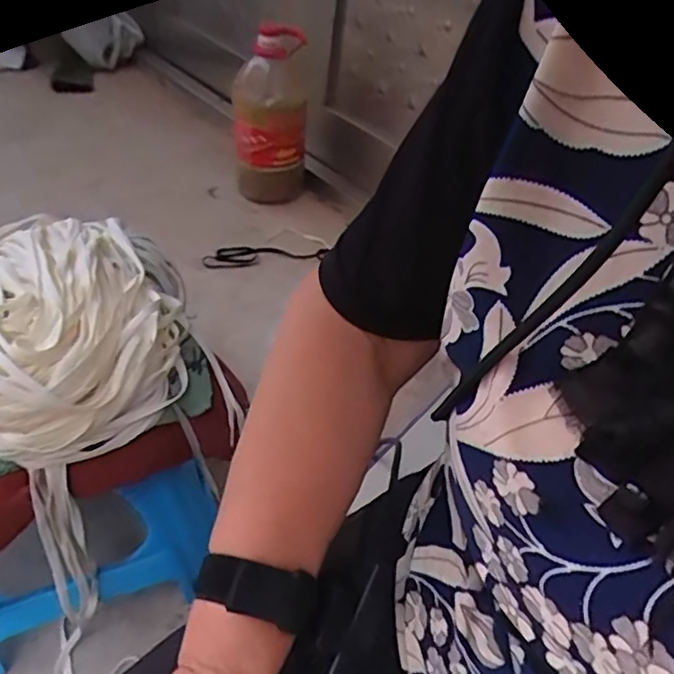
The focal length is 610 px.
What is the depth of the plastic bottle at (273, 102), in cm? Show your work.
Opposite edges: (269, 22), (269, 204)
Actual size: about 38.9 cm
Apparent size = 204 - 22 = 182 px
Depth = focal length * actual size / apparent size = 610 * 38.9 / 182 = 130.4 cm
